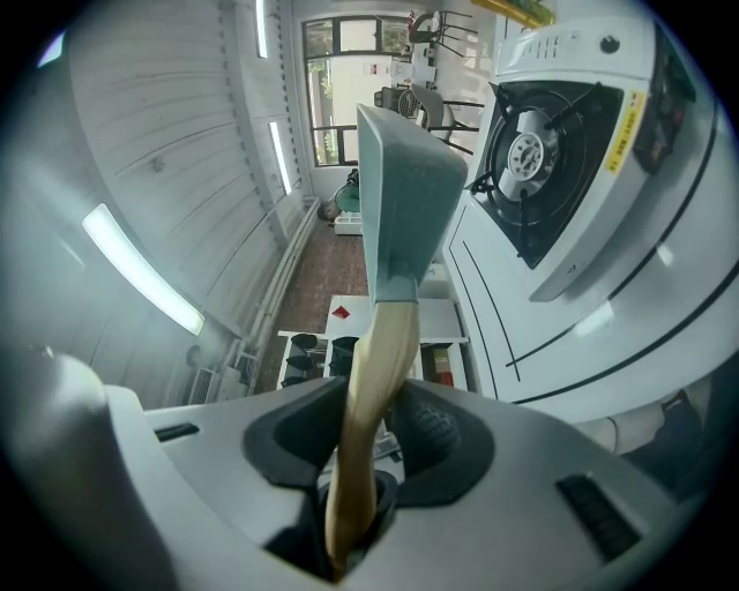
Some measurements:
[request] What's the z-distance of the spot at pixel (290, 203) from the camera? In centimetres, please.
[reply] 308.2 cm
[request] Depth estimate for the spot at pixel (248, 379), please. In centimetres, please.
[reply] 169.3 cm
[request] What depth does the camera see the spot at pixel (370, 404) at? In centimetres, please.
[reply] 7.7 cm
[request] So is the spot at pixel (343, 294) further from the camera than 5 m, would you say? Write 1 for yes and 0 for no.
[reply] 0
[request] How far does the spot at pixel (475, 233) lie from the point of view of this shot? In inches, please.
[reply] 15.5 in
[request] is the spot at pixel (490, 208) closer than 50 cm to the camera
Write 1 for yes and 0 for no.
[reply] 1
